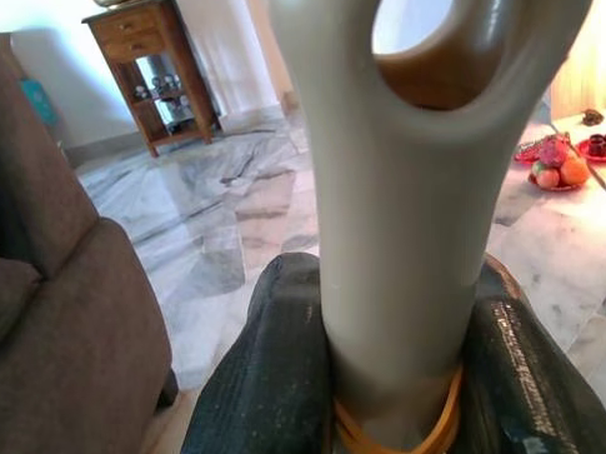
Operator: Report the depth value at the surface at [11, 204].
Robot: ~84.9 centimeters
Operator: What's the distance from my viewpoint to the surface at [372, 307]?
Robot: ~6.2 centimeters
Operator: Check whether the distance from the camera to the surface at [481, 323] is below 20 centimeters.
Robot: yes
